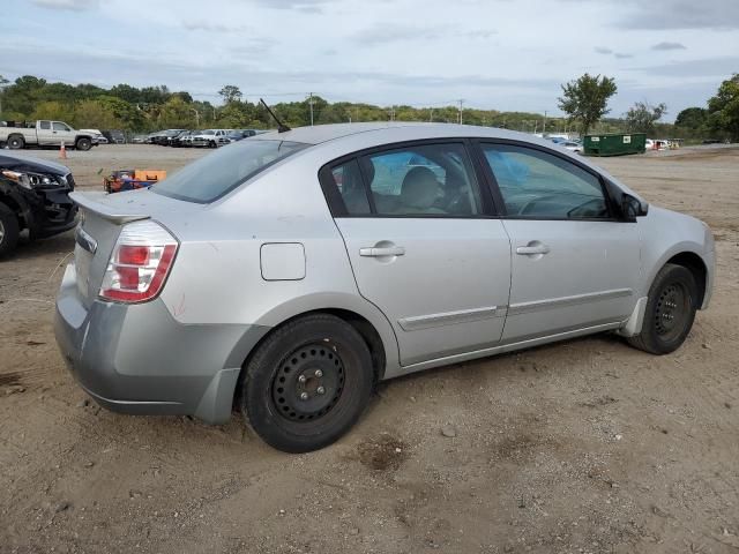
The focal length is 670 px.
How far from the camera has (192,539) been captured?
8.70ft

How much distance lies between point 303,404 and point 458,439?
0.87 meters

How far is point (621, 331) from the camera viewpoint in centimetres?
457

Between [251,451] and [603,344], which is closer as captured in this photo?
[251,451]

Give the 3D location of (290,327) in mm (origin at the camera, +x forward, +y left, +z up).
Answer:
(3084, 363, -230)

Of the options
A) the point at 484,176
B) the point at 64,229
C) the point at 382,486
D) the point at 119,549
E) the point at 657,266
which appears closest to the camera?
the point at 119,549

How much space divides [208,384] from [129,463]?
63 cm

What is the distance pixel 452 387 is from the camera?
415 cm

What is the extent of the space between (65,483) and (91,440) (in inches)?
15.6

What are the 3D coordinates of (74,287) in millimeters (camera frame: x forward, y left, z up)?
(3383, 1484, -55)

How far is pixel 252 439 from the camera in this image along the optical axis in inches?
136

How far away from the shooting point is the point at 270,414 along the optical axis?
10.3 ft

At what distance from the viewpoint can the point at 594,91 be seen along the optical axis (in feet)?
200

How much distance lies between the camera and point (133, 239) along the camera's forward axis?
287 centimetres

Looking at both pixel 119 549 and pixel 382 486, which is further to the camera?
pixel 382 486

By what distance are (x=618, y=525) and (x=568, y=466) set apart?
486mm

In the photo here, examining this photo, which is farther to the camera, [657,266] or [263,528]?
[657,266]

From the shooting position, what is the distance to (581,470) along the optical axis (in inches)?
127

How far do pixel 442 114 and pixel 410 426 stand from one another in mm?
42389

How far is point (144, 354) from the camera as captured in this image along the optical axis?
2.84 meters

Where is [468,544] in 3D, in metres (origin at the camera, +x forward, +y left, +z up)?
(2.66, -0.39, -1.06)

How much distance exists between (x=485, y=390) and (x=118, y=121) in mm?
76191

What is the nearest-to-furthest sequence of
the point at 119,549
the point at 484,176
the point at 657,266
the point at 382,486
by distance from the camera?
the point at 119,549, the point at 382,486, the point at 484,176, the point at 657,266
